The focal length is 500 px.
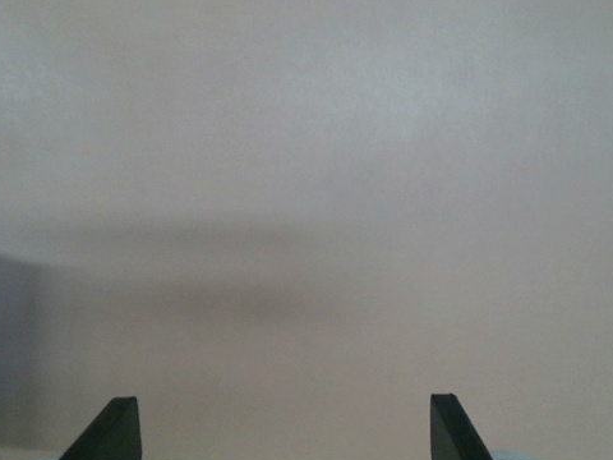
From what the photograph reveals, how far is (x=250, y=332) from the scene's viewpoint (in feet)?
2.19

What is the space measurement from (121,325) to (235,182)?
0.818ft

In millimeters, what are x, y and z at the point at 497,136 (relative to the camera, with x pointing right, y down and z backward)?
(241, -118, -615)

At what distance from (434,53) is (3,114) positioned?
21.60 inches

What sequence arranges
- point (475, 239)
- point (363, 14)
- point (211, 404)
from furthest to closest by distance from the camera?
point (211, 404) → point (475, 239) → point (363, 14)

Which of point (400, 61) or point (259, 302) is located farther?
point (259, 302)

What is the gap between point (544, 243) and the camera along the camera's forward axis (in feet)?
2.08

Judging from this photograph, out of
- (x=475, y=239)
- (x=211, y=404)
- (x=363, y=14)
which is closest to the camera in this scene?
(x=363, y=14)

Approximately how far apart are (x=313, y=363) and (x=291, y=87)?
1.193 feet

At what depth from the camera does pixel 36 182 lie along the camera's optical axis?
0.64 meters

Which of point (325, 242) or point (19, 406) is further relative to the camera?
point (19, 406)

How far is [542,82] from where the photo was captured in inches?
23.70

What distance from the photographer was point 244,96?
61.6 cm

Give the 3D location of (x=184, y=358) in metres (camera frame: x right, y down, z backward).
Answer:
(-0.165, 0.174, -0.676)

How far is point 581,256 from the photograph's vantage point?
0.64 m

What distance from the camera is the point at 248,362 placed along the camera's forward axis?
0.67m

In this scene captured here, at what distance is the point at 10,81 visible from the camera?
622mm

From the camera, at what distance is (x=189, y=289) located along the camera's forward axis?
2.166 ft

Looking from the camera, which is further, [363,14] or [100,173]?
[100,173]

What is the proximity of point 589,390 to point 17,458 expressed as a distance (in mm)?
805

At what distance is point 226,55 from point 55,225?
31.4 centimetres

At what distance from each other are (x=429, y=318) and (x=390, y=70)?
0.33 m

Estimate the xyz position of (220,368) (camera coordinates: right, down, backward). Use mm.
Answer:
(-117, 189, -677)
